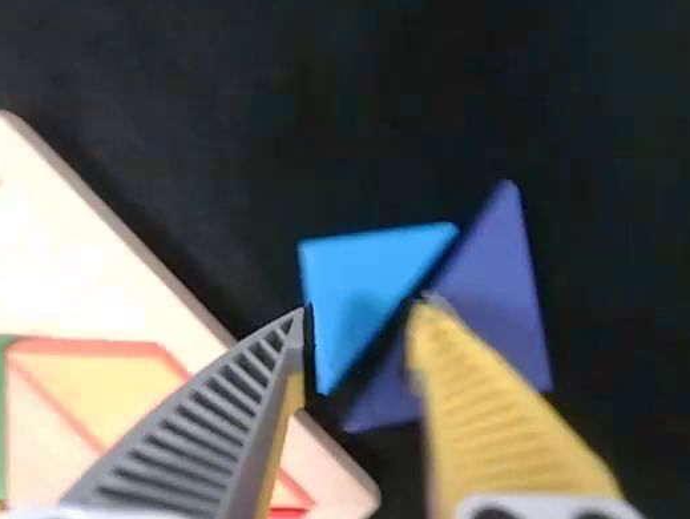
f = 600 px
Between the spot at pixel [495, 285] and the spot at pixel [109, 445], how far is it (mm)? Roughly is fine. Answer in a sentence.
I get 95 mm.
Between the spot at pixel [601, 301] and the spot at pixel [137, 68], how far is it (mm)? Roughly is fine. Answer in a sentence.
I get 120 mm.
Between the spot at pixel [606, 494] and the spot at pixel [334, 202], how far is it (mm)? Roughly is fine. Answer in a sentence.
I get 83 mm.
What depth does the camera see the spot at pixel [601, 301] at (mm)? Roughly is fine. Answer in a sentence.
It's about 144 mm away.
Depth of the spot at pixel [31, 236] from the viewer (mm)? Roughly is fine. Tell me briefly.
About 138 mm from the camera.
